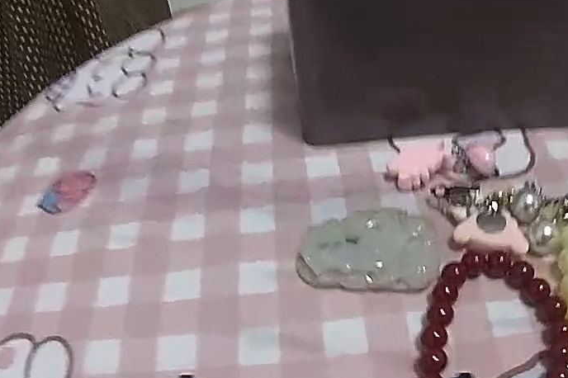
Which is the smaller physical object here, the pale green jade pendant at (369, 253) or the open grey metal box at (460, 76)? -> the pale green jade pendant
For the pale green jade pendant at (369, 253), the stationary target, which direction must the open grey metal box at (460, 76) be moved horizontally in the image? -> left
Hey, in this wrist-cam shot, is the pale green jade pendant at (369, 253) down or up from the open grey metal box at (460, 76)? -> down
